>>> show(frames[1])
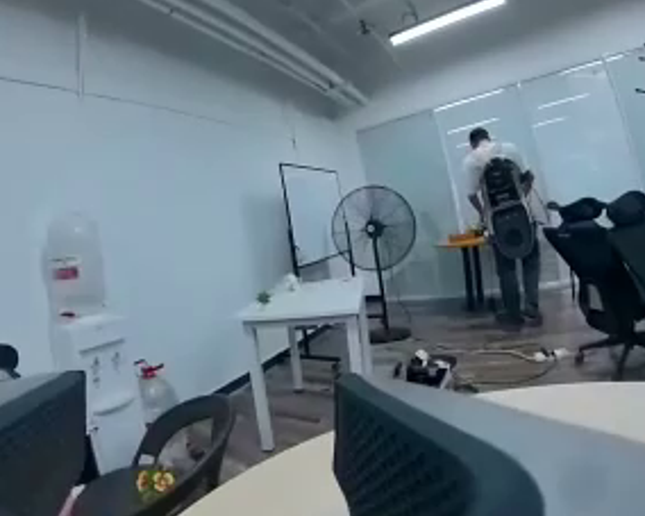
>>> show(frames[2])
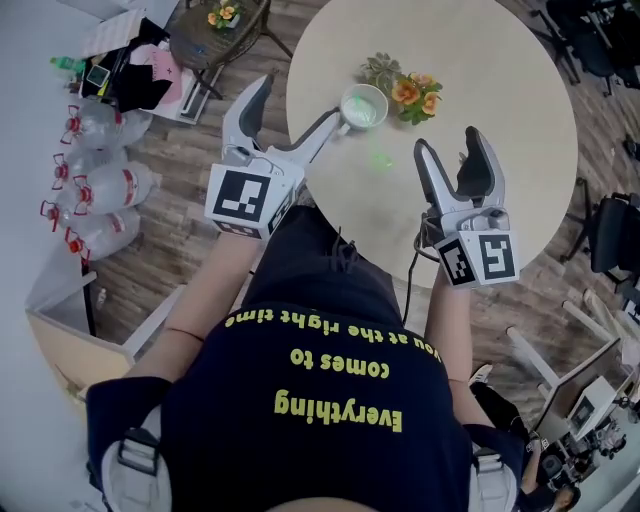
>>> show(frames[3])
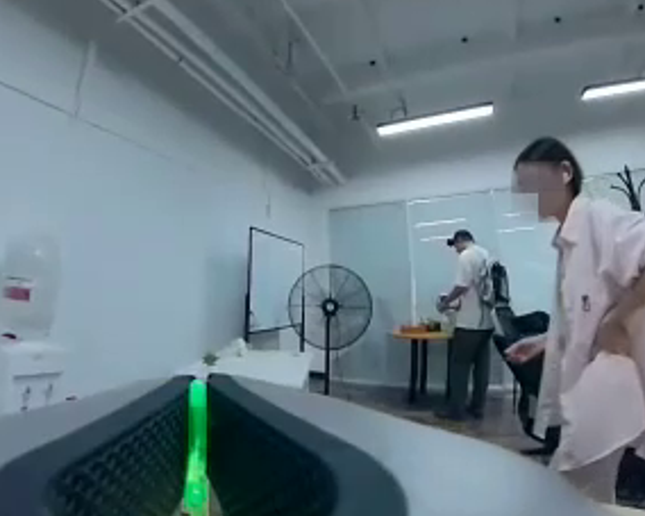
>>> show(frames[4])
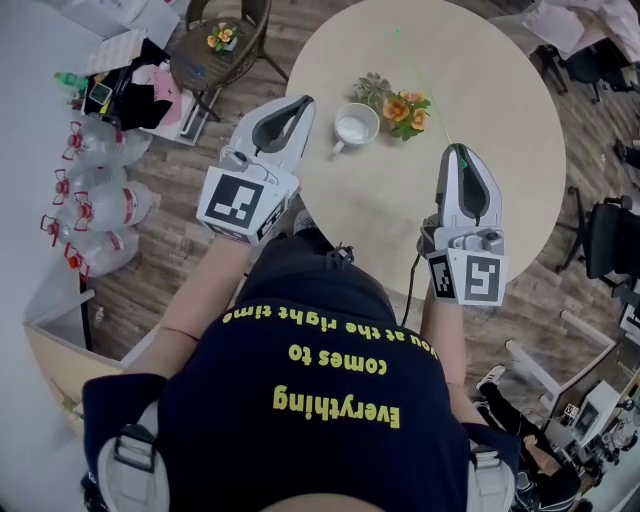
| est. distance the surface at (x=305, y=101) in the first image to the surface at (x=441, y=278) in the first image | 9.3ft |
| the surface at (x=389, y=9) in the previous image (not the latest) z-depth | 9.6ft |
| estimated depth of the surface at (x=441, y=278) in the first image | 15.2ft |
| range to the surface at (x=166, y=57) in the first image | 6.9ft |
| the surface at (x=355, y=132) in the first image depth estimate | 15.7ft |
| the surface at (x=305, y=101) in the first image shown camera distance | 13.2ft |
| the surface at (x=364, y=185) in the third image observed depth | 16.2ft |
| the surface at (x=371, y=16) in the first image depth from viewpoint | 12.4ft |
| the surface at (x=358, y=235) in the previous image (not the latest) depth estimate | 16.2ft |
